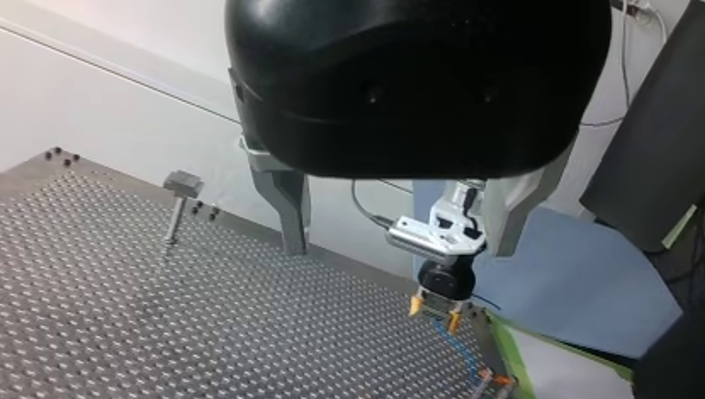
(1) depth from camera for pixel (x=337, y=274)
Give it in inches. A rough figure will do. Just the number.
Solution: 35
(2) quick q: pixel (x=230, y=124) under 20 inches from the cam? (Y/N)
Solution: N
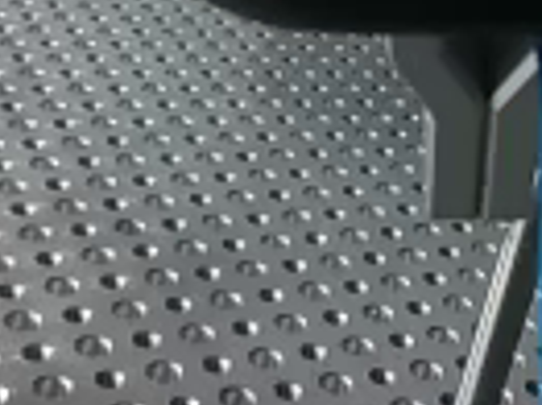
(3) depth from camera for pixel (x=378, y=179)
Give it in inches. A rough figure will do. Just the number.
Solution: 18
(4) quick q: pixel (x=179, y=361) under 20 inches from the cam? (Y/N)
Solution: Y
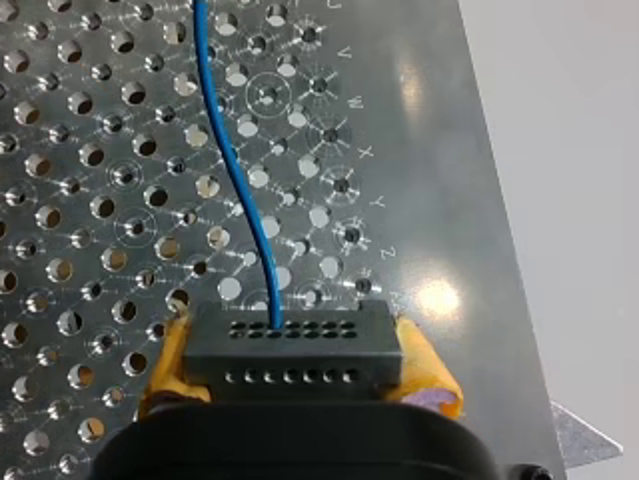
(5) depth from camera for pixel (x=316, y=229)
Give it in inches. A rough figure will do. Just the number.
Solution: 9
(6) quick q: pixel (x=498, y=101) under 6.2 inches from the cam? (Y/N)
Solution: N
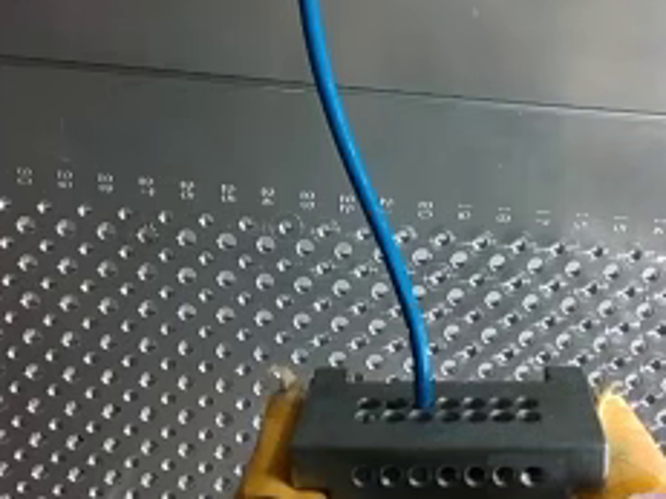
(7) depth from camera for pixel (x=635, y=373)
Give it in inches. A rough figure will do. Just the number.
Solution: 18
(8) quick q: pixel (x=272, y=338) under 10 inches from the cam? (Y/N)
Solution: N
